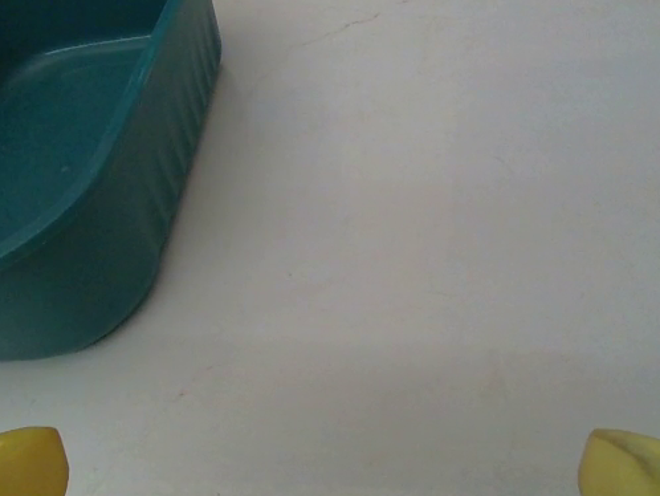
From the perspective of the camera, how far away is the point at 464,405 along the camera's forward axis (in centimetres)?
15.6

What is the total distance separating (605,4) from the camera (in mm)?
278

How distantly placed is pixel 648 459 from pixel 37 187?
0.862 feet

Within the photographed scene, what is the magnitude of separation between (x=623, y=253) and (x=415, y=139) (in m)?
0.097

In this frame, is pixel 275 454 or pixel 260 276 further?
pixel 260 276

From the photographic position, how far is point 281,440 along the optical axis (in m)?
0.157

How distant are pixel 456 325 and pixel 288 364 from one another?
0.189 ft

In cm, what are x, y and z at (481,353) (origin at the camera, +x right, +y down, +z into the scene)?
(4.8, 3.4, 16.6)

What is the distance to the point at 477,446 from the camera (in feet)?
0.486

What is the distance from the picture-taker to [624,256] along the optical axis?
181 mm

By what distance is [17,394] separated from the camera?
0.181 metres

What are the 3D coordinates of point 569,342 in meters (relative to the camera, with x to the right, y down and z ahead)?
(0.075, 0.030, 0.164)

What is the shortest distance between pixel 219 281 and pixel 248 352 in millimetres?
35

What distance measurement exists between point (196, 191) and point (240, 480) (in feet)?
0.430

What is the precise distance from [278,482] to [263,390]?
30 millimetres

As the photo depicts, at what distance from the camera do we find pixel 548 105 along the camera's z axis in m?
0.236

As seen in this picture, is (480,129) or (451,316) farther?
(480,129)

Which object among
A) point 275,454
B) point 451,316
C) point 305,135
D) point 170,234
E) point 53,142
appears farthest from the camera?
point 53,142

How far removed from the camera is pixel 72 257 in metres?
0.154

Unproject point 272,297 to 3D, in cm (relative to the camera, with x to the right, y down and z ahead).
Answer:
(-2.1, 1.8, 19.2)

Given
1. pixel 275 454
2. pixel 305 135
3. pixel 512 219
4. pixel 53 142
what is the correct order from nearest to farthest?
pixel 275 454 < pixel 512 219 < pixel 305 135 < pixel 53 142

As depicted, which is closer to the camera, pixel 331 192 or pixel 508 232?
pixel 508 232

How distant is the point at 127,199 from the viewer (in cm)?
17.1
